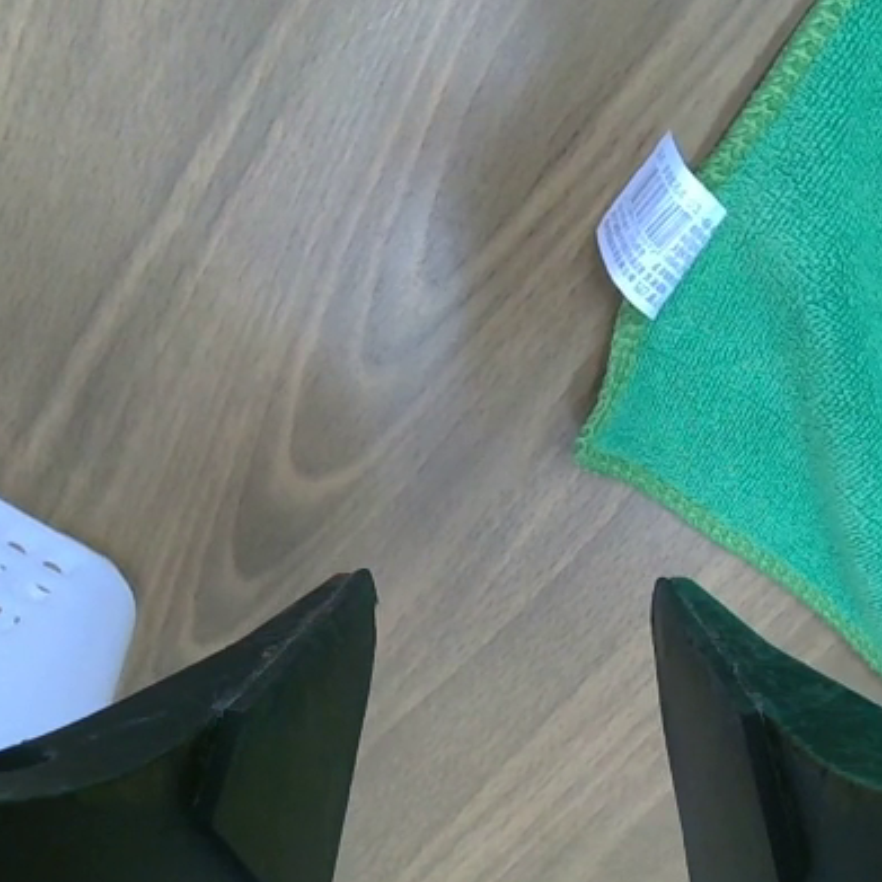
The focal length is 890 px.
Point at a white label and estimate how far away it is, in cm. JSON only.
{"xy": [662, 222], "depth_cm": 17.3}
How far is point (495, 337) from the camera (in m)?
0.19
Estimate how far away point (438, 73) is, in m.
0.17
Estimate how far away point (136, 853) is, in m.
0.07
